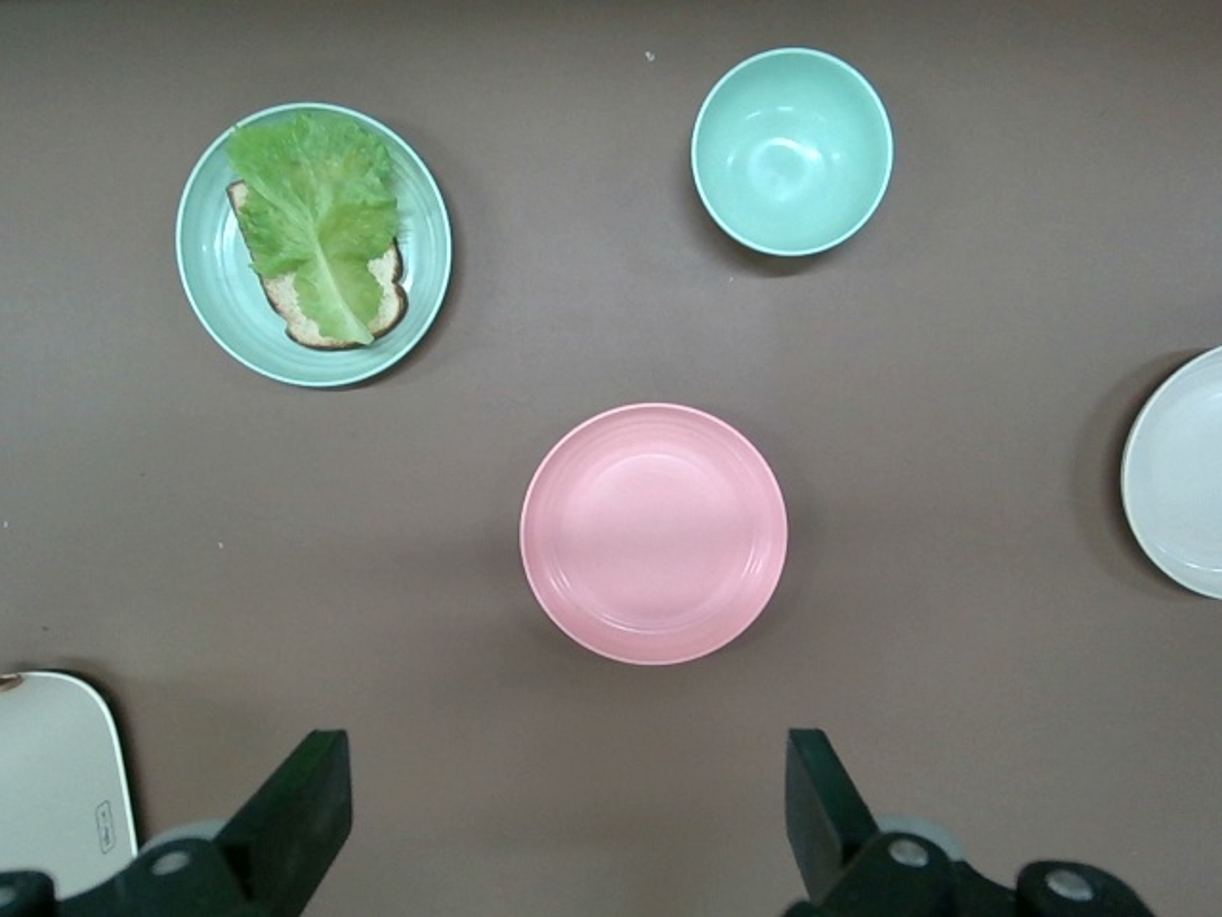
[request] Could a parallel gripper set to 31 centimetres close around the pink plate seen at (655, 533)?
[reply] Yes
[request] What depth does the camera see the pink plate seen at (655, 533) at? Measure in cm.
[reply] About 56.9 centimetres
